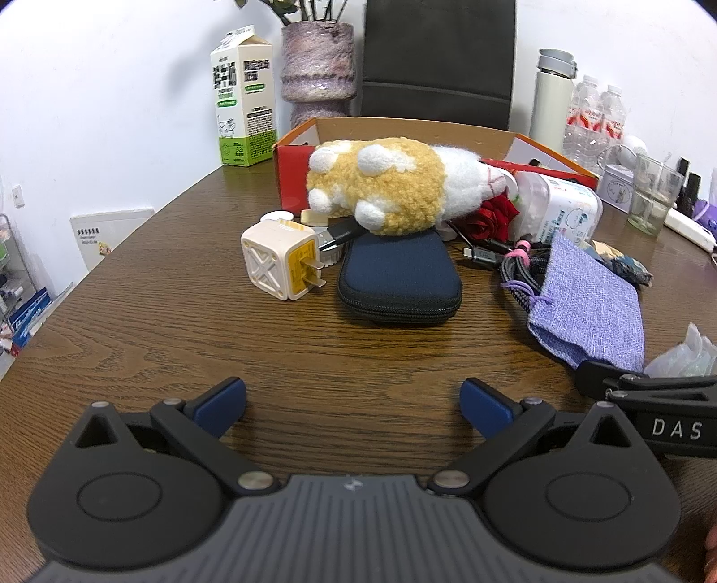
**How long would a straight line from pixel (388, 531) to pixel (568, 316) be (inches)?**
6.7 in

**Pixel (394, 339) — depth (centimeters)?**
18.4 cm

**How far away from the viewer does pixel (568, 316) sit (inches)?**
6.4 in

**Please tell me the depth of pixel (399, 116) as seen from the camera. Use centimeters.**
49.1 cm

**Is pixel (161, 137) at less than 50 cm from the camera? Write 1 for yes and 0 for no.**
0

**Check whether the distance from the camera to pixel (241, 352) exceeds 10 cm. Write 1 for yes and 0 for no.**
1

